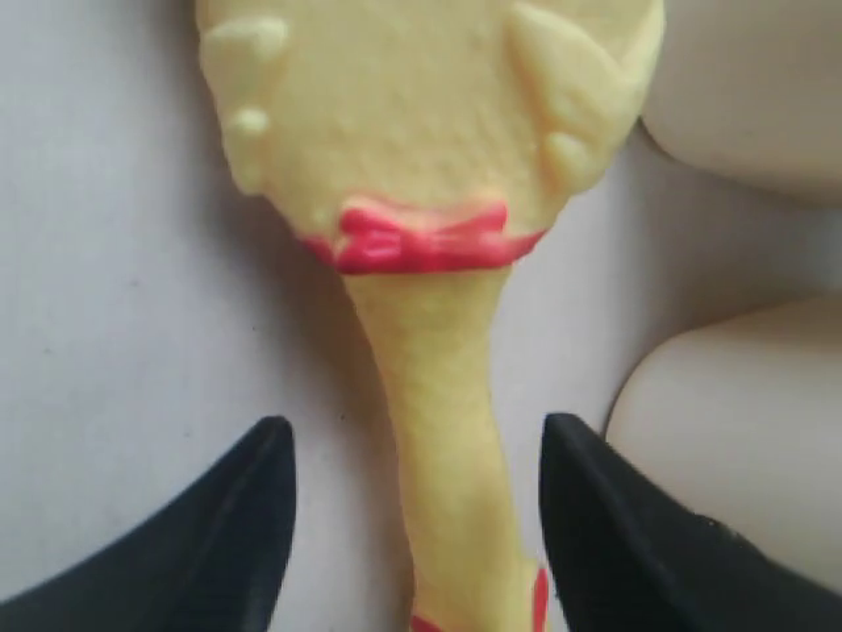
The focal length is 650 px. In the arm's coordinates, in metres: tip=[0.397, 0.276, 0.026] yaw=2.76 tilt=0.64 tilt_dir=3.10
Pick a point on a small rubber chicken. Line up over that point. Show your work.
Small rubber chicken: at (419, 134)
Spot straight below the gripper: (303, 393)
Offset right in the picture: about -0.002 m
Offset up in the picture: about 0.059 m
Picture right, in the arm's axes = (cos(yaw), sin(yaw)) = (cos(2.76), sin(2.76)) = (-0.928, 0.372)
Picture up, in the arm's axes = (-sin(yaw), cos(yaw)) = (-0.372, -0.928)
Move = offset right * picture right + offset up * picture up = -0.002 * (-0.928, 0.372) + 0.059 * (-0.372, -0.928) = (-0.020, -0.055) m
Goal = tip + move = (0.397, 0.276) + (-0.020, -0.055) = (0.377, 0.221) m
Length of the move = sqrt((-0.020)^2 + (-0.055)^2) = 0.059 m
Lined up to begin with (within 0.02 m)? 0.059 >= 0.02, so no
